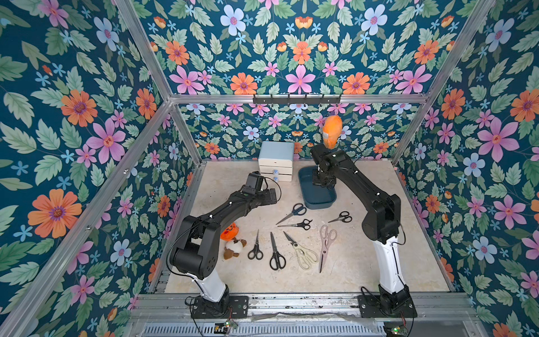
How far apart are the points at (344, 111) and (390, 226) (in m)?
0.646
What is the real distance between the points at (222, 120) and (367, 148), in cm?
83.2
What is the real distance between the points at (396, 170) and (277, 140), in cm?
73.6
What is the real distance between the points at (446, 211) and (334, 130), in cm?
59.7
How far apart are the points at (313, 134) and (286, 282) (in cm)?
74.2
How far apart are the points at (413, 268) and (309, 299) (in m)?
0.448
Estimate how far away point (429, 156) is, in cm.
97.4
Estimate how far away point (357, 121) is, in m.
1.074
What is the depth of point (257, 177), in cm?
75.3
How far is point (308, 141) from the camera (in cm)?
117.3
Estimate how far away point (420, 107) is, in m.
0.993
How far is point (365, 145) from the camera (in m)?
1.191
